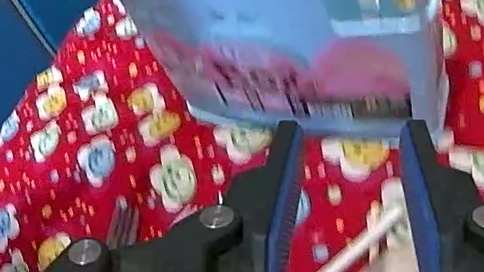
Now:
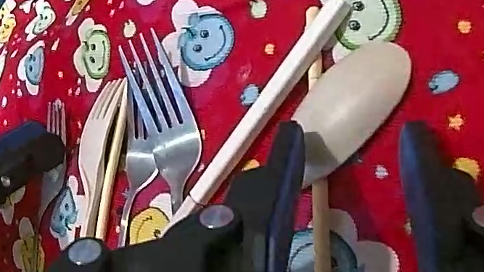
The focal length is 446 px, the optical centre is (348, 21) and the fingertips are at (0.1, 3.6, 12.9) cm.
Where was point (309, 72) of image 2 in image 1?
[369, 251]
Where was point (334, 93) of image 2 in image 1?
[386, 267]
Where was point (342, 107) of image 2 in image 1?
out of view
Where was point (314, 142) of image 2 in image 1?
out of view
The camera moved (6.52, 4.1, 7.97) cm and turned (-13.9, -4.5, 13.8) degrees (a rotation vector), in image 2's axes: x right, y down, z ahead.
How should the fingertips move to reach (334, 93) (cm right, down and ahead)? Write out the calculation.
In image 1: (386, 267)
Lens distortion: too large to triangulate
Depth by eye ≈ 13.9 cm
Right of the camera = (x - centre x) * depth / focal length = (334 - 348) * 13.9 / 446 = -0.4 cm
Down from the camera = (y - centre y) * depth / focal length = (93 - 21) * 13.9 / 446 = 2.2 cm
From the fingertips = (right, down, depth) - fingertips = (-0.4, 2.2, 13.9) - (0.1, 3.6, 12.9) = (-0.5, -1.4, 1.0) cm
Would the fingertips close on that exact spot? maybe
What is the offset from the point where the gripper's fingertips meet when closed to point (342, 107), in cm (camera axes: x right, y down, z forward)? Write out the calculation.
In image 1: out of view, so can't triangulate
Depth by eye ≈ 13.6 cm
Right of the camera = (x - centre x) * depth / focal length = (342 - 348) * 13.6 / 446 = -0.2 cm
Down from the camera = (y - centre y) * depth / focal length = (107 - 21) * 13.6 / 446 = 2.6 cm
From the fingertips = (right, down, depth) - fingertips = (-0.2, 2.6, 13.6) - (0.1, 3.6, 12.9) = (-0.3, -1.0, 0.7) cm
Would the fingertips close on that exact spot? maybe
